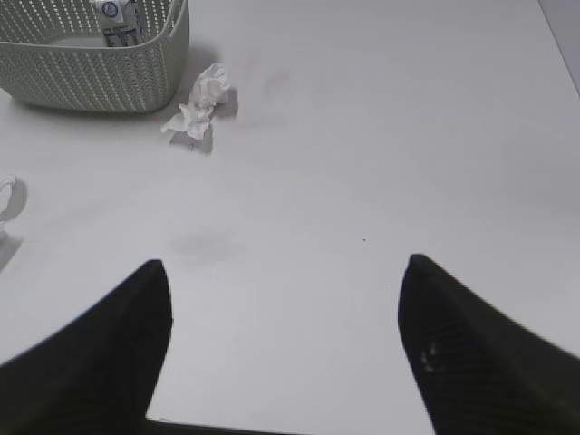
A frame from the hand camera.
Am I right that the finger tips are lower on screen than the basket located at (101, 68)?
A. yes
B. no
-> A
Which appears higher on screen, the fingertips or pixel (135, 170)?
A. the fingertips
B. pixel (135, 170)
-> B
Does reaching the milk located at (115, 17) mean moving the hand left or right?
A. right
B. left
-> B
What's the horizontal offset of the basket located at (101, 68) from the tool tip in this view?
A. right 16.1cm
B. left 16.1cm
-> B
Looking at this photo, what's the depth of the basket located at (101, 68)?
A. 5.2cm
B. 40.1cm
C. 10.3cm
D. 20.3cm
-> B
